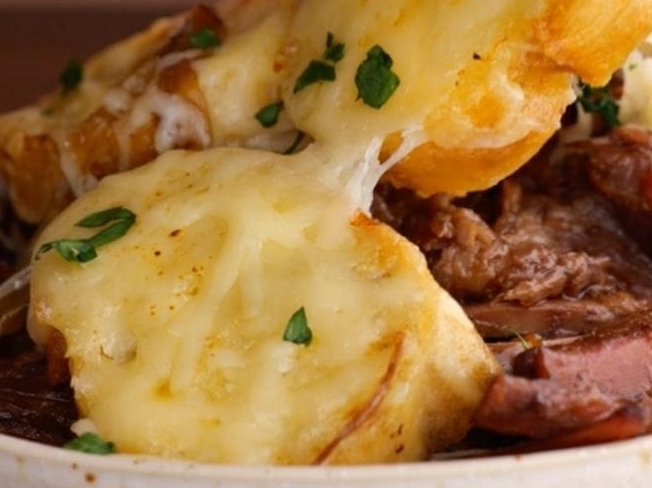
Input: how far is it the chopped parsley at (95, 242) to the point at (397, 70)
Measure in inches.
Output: 1.5 in.
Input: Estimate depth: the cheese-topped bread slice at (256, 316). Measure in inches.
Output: 9.8 in.
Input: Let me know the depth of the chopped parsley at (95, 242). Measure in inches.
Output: 10.3 in.
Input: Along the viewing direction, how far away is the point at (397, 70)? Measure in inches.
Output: 10.4 in.
